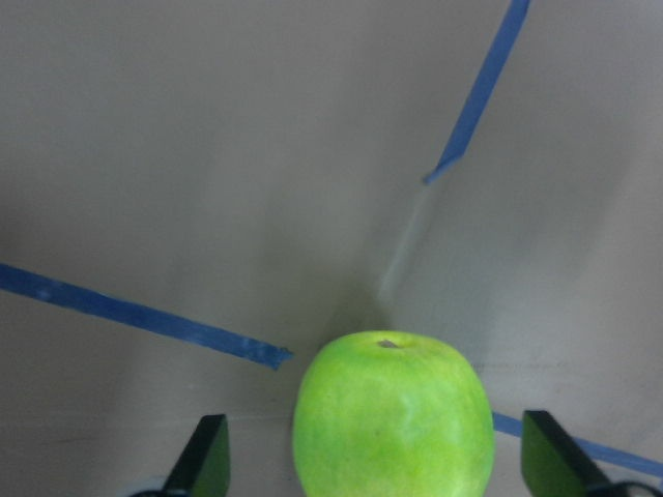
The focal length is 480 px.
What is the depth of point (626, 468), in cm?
30.0
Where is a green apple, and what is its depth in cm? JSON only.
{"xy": [395, 418], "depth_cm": 17.0}
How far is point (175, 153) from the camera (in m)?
0.19
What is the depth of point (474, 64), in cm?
21.2
